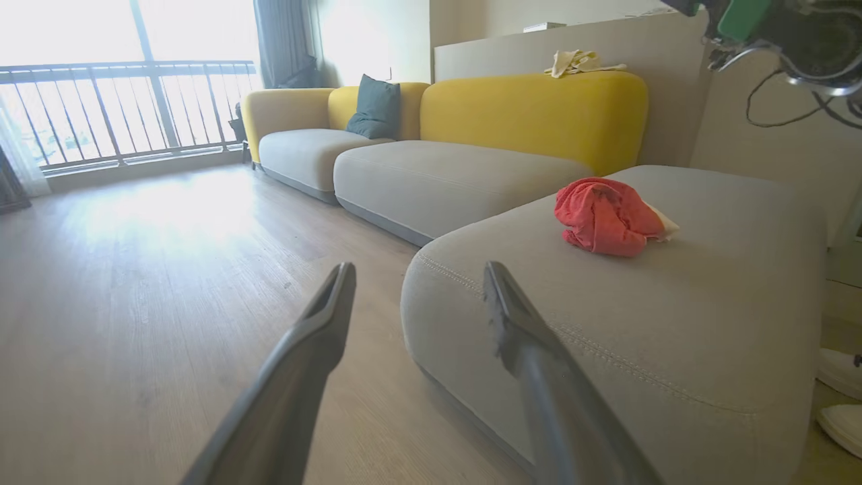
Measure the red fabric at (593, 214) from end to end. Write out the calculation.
Actual size ≈ 16.0 cm
Opposite edges: (555, 208), (662, 226)
Size in pixels = √((662 - 555)² + (226 - 208)²) = 109 px
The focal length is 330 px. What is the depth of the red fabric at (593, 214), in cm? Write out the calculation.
Depth = focal length × actual size / size in pixels = 330 × 16.0 / 109 = 48.4 cm
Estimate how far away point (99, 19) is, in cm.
230.4
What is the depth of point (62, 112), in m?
2.30
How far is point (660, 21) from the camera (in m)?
1.16
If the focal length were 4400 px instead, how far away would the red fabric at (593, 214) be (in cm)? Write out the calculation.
Depth = focal length × actual size / size in pixels = 4400 × 16.0 / 109 = 645.9 cm
